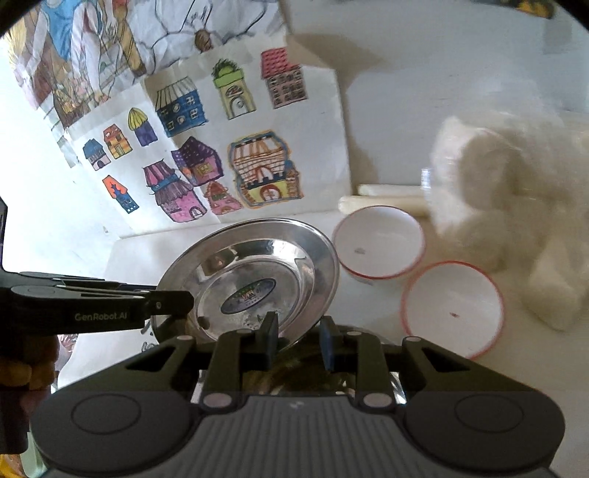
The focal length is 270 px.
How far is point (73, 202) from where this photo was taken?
38.2cm

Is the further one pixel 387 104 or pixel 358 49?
pixel 387 104

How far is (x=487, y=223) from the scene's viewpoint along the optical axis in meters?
0.187

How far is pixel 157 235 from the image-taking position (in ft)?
1.358

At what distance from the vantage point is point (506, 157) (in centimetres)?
14.0

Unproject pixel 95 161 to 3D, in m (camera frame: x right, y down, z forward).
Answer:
(-0.301, -0.141, 0.304)

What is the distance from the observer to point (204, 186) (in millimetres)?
335

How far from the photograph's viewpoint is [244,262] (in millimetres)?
203

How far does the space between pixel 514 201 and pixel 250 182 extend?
0.941ft

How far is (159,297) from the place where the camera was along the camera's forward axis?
0.535 ft

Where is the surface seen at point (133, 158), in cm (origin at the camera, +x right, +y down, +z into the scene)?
(-22.3, -13.3, 30.2)

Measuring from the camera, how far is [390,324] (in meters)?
0.233

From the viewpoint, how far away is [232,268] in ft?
0.664

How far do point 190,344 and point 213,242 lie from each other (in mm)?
135

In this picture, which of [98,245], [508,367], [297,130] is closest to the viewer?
[508,367]

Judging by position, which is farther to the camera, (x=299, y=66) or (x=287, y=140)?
(x=287, y=140)

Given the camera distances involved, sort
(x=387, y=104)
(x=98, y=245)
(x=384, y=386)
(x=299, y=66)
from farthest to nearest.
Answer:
(x=98, y=245) → (x=387, y=104) → (x=299, y=66) → (x=384, y=386)

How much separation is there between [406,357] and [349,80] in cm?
23.8

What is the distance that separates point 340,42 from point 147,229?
1.356ft

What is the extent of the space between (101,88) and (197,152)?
15.9cm

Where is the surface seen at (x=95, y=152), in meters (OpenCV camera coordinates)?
(-0.292, -0.151, 0.290)

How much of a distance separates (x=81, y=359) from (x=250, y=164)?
387mm

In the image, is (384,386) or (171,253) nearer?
(384,386)
